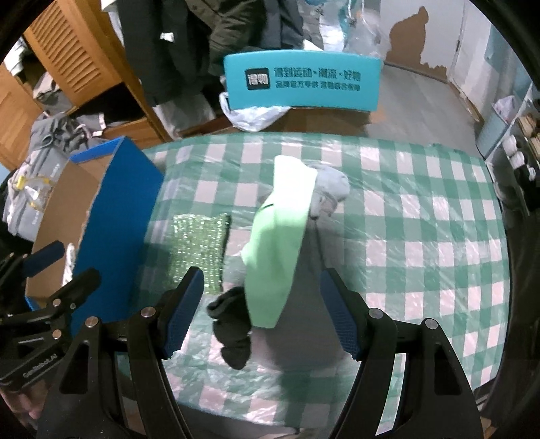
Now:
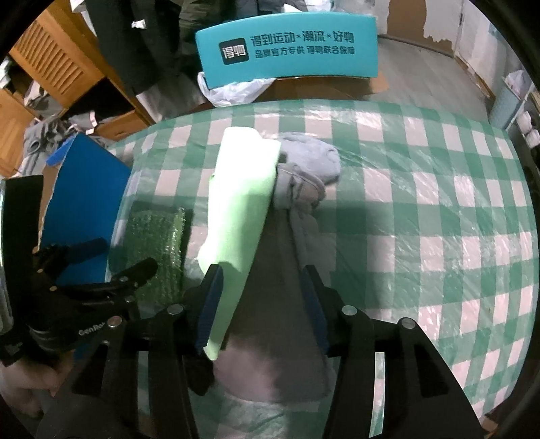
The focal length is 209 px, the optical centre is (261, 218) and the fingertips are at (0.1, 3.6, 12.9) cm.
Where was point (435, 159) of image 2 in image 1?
[418, 184]
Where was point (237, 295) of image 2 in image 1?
[286, 287]
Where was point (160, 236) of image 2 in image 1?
[204, 236]
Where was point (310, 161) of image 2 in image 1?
[330, 185]
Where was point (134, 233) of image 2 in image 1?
[176, 232]
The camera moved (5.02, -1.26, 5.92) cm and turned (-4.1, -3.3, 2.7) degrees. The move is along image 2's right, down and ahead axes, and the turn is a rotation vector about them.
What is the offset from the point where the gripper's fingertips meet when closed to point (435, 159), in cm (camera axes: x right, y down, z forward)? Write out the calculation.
In image 1: (418, 184)
Lens distortion: too large to triangulate
Depth: about 16.7 cm
Right of the camera: about 19.7 cm
Down from the camera: about -6.7 cm
From the fingertips = (right, down, depth) - fingertips = (19.7, -6.7, 16.7) - (0.1, 3.6, 12.9) = (19.6, -10.3, 3.8) cm
Between the fingers? no
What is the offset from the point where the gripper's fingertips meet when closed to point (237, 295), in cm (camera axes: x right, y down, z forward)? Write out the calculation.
In image 1: (286, 287)
Lens distortion: small
Corrected for the turn = (286, 287) rotated by (4.1, 3.3, -2.7) degrees = (301, 270)
Shift in x = 301 - 237 = 64 px
Pixels from centre = 301 - 261 = 40 px
Depth = (focal length * move right - pixels from centre * move ahead) / shift = (209 * 5.02 - 40 * 5.92) / 64 = (1049.18 - 236.8) / 64 = 812.38 / 64 = 12.7 cm
Right of the camera: about -1.5 cm
Down from the camera: about 5.0 cm
From the fingertips = (right, down, depth) - fingertips = (-1.5, 5.0, 12.7) - (0.1, 3.6, 12.9) = (-1.6, 1.4, -0.2) cm
Between the fingers? maybe
